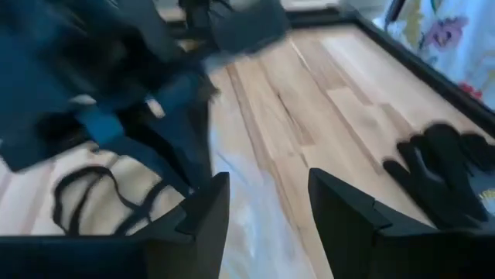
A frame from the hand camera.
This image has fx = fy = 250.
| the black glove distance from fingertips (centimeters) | 28 |
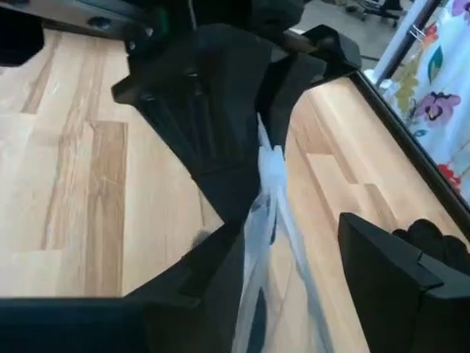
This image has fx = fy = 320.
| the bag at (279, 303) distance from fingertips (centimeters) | 19 |
